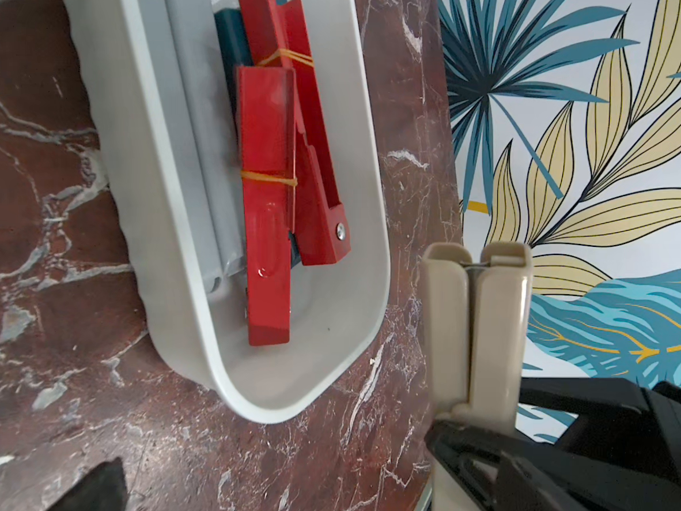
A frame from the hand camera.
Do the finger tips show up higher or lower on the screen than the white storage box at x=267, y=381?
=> In the image, the finger tips appear lower than the white storage box at x=267, y=381.
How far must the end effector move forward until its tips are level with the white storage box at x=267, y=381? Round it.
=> Approximately 9 cm.
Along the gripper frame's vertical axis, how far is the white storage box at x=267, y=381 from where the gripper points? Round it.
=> Move the gripper 6 cm down.
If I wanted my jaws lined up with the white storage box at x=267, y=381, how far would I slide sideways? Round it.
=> Best guess: 2 cm to the left.
